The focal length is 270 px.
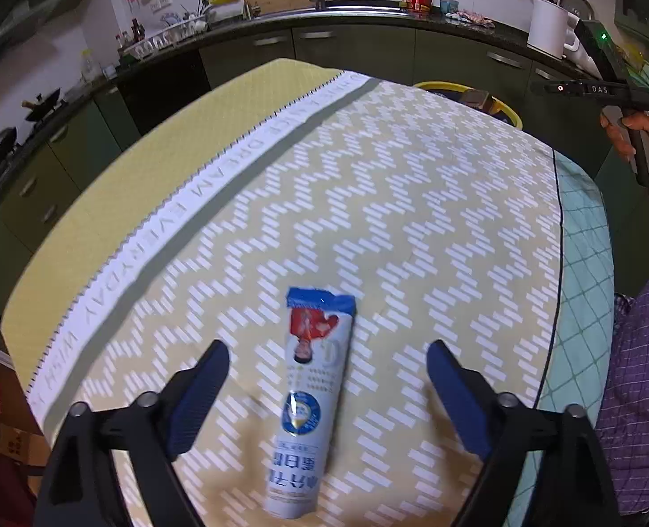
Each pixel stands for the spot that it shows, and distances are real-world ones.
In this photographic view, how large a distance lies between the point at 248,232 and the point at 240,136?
15.7 cm

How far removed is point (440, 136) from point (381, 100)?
0.109 m

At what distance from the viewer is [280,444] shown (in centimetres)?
10.7

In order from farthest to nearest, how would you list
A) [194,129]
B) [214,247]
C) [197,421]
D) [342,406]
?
[194,129]
[214,247]
[342,406]
[197,421]

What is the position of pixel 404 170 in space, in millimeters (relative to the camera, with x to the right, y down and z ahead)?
(71, -83, 227)

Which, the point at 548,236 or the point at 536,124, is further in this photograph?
the point at 536,124

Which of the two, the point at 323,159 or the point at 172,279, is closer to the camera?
the point at 172,279

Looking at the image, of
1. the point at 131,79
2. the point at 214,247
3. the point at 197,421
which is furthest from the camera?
the point at 131,79

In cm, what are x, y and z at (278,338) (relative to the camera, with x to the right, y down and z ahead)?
(-2.6, 4.3, 15.3)

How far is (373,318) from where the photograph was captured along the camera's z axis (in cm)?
15.6

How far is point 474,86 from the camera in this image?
0.683 meters

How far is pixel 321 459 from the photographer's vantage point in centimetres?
10.4

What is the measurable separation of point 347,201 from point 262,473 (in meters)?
0.194

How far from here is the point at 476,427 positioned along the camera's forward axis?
62 millimetres

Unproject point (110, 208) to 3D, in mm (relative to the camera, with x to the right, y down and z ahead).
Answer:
(-242, -65, 236)

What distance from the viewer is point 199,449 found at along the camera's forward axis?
0.117 meters

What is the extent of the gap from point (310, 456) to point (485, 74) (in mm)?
1039

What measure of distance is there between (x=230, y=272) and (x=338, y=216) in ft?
0.286

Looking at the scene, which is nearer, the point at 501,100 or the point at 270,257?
the point at 270,257

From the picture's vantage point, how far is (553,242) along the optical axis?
0.566 ft

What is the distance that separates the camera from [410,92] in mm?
329

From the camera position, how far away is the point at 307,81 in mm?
368

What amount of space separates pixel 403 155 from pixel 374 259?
12.5 centimetres
